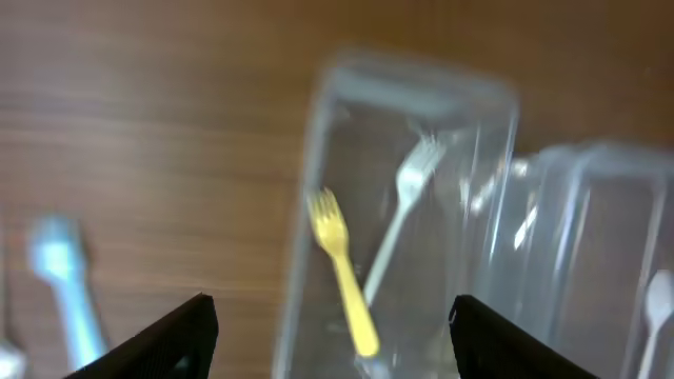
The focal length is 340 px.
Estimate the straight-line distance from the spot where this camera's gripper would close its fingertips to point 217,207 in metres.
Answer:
0.222

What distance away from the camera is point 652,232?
0.378m

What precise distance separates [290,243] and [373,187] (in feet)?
0.297

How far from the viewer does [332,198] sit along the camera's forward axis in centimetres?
30.9

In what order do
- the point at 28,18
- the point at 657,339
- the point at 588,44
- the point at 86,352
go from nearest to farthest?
the point at 28,18 < the point at 86,352 < the point at 588,44 < the point at 657,339

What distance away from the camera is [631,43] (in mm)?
357

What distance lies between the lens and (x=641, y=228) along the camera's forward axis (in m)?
0.375

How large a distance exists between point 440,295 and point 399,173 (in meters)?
0.128

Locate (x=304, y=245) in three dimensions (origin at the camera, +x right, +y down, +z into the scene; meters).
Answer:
(-0.030, 0.049, 0.307)

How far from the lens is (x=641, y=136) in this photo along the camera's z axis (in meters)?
0.367

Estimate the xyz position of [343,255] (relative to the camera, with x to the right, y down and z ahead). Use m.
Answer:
(0.005, 0.058, 0.309)

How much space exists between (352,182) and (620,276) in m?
0.323

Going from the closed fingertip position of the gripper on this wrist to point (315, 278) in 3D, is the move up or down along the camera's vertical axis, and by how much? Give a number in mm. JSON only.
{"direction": "down", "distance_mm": 46}

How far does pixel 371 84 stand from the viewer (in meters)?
0.309

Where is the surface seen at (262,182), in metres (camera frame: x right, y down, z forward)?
(-0.065, -0.007, 0.297)

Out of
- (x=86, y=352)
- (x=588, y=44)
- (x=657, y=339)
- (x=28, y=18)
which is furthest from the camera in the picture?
(x=657, y=339)

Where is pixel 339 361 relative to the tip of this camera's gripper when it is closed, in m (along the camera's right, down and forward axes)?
(0.002, 0.128, 0.226)

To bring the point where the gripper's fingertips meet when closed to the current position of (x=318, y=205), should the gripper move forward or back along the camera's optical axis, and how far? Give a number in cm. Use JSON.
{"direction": "forward", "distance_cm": 21.2}

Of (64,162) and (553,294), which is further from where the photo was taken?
(553,294)

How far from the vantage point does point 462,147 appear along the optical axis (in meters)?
0.329

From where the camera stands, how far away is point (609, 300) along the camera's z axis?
1.223 feet

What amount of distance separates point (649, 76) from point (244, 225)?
44.8 centimetres

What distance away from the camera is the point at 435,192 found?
0.327 metres

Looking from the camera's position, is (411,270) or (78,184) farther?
(411,270)

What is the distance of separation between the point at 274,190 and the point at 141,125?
0.119 m

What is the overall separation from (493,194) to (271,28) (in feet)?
0.849

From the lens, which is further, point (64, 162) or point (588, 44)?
point (588, 44)
